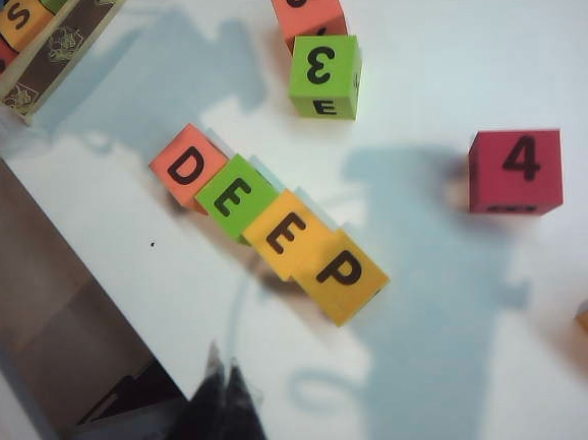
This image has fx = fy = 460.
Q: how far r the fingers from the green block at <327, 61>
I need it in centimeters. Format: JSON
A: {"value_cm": 30.7}
